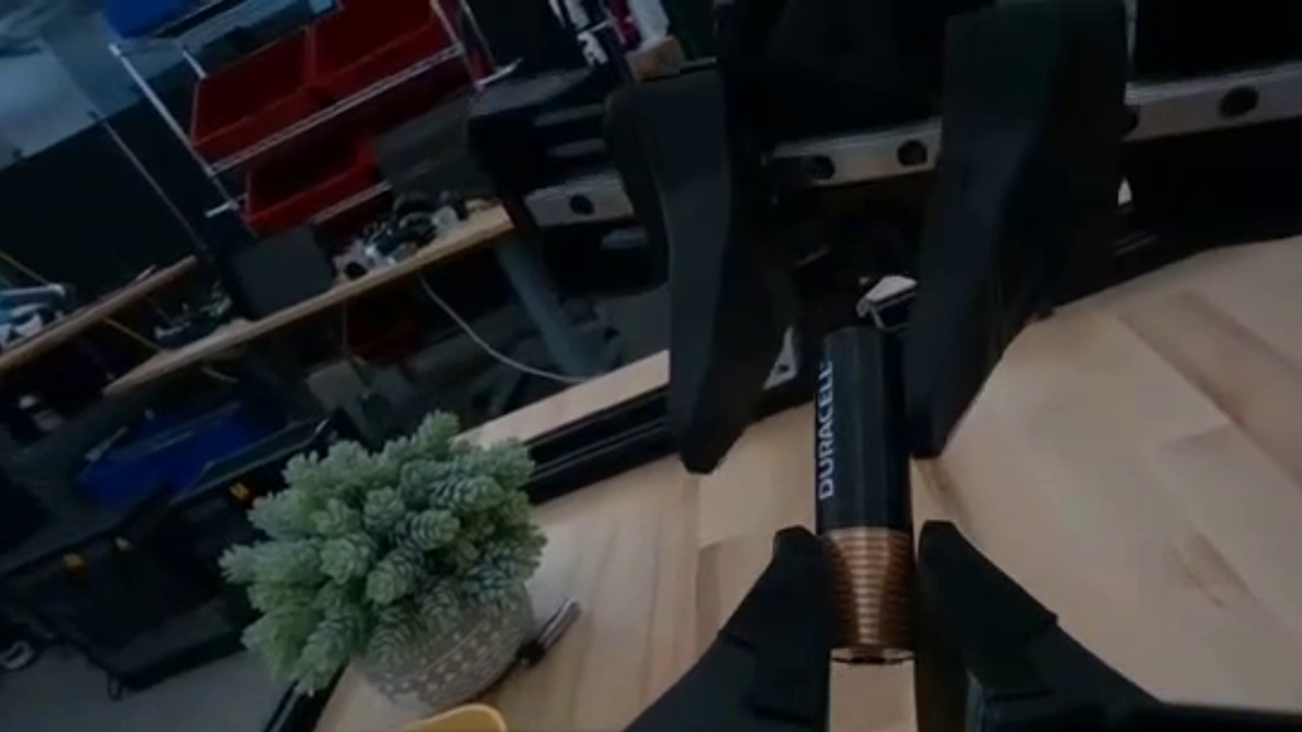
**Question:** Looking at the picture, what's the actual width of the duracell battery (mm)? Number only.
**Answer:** 13

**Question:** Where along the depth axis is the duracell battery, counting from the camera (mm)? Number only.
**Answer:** 105

